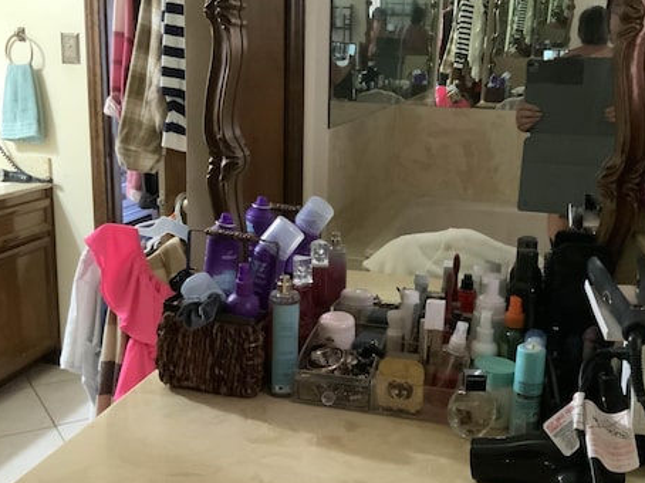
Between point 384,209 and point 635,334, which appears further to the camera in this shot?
point 384,209

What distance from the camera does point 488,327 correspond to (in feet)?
3.91

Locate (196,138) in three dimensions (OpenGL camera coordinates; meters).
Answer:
(-0.27, 0.22, -1.60)

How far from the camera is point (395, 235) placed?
4.79 feet

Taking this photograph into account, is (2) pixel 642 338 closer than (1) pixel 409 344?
Yes

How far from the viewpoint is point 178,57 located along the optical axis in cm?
161

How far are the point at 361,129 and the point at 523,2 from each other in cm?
39

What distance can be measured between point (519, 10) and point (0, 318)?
2301 mm

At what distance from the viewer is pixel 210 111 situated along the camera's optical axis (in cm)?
142

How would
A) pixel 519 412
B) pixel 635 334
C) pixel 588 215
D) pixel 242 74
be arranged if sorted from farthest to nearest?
pixel 242 74
pixel 588 215
pixel 519 412
pixel 635 334

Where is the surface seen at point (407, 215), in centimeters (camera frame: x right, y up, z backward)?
(16, 5, -144)

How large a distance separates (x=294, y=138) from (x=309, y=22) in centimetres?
23

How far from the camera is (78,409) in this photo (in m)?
2.81

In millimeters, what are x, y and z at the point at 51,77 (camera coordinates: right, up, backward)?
(-1020, 617, -2884)

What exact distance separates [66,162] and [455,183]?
2.01 m

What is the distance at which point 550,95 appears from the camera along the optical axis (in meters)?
1.28

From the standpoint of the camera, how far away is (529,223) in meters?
1.34

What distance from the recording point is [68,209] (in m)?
3.00

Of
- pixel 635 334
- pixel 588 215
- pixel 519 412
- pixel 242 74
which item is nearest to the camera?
pixel 635 334

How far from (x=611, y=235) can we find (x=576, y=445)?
0.43 m

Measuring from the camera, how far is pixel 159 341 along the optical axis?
119cm

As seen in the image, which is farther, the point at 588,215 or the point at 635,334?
the point at 588,215

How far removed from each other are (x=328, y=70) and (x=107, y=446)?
2.88ft
